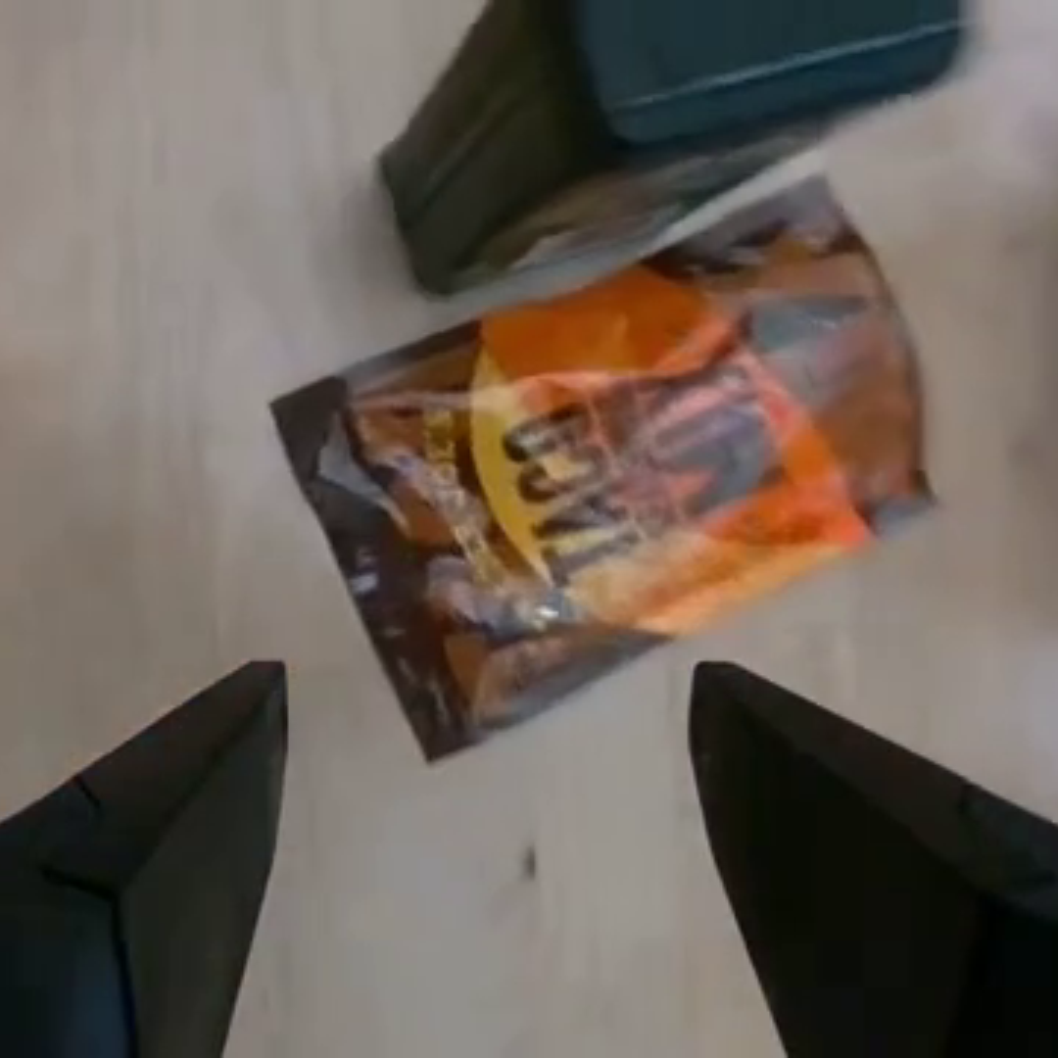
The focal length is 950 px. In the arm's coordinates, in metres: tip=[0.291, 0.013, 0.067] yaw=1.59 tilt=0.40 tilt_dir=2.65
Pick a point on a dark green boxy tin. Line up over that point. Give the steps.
Dark green boxy tin: at (612, 104)
Going straight down, the gripper lands at: (374, 624)
Error right in the picture: about 0.014 m
Error up in the picture: about 0.069 m
Picture right, in the arm's axes = (cos(yaw), sin(yaw)) = (cos(1.59), sin(1.59)) = (-0.019, 1.000)
Picture up, in the arm's axes = (-sin(yaw), cos(yaw)) = (-1.000, -0.019)
Move = error right * picture right + error up * picture up = 0.014 * (-0.019, 1.000) + 0.069 * (-1.000, -0.019) = (-0.069, 0.013) m
New position = tip + move = (0.291, 0.013) + (-0.069, 0.013) = (0.222, 0.026) m
Length of the move = sqrt((-0.069)^2 + 0.013^2) = 0.070 m
Already lined up (within 0.02 m)? 0.070 >= 0.02, so no
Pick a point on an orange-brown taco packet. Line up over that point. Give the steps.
Orange-brown taco packet: at (612, 456)
Going straight down, the gripper lands at: (374, 624)
Error right in the picture: about 0.048 m
Error up in the picture: about 0.033 m
Picture right, in the arm's axes = (cos(yaw), sin(yaw)) = (cos(1.59), sin(1.59)) = (-0.019, 1.000)
Picture up, in the arm's axes = (-sin(yaw), cos(yaw)) = (-1.000, -0.019)
Move = error right * picture right + error up * picture up = 0.048 * (-0.019, 1.000) + 0.033 * (-1.000, -0.019) = (-0.034, 0.047) m
New position = tip + move = (0.291, 0.013) + (-0.034, 0.047) = (0.257, 0.060) m
Length of the move = sqrt((-0.034)^2 + 0.047^2) = 0.058 m
Already lined up (within 0.02 m)? 0.058 >= 0.02, so no
